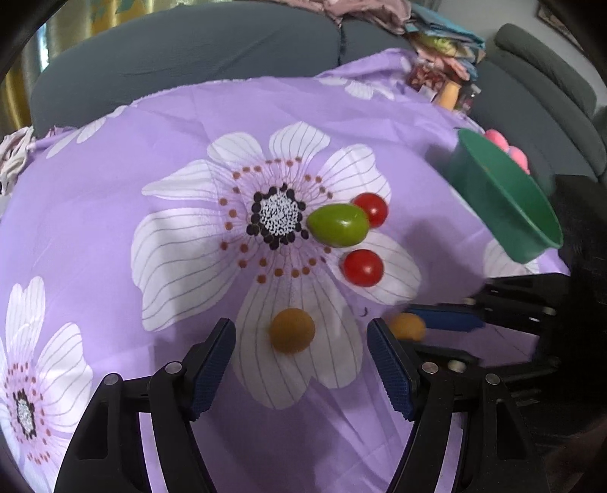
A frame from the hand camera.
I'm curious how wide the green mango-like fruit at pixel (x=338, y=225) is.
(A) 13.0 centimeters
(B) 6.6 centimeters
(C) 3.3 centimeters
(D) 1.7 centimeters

(C) 3.3 centimeters

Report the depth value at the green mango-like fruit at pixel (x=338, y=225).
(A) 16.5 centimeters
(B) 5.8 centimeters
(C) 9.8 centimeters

(A) 16.5 centimeters

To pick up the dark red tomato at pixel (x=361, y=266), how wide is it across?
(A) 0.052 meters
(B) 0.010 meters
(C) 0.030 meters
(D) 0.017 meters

(C) 0.030 meters

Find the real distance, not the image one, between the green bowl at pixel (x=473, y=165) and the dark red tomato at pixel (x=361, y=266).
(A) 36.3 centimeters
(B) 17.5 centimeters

(B) 17.5 centimeters

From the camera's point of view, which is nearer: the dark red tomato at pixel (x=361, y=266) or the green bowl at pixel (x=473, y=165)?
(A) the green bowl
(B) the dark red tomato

(B) the dark red tomato

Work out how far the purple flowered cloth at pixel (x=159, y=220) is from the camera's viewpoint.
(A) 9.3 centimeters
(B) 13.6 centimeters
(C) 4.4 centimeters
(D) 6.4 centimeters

(B) 13.6 centimeters

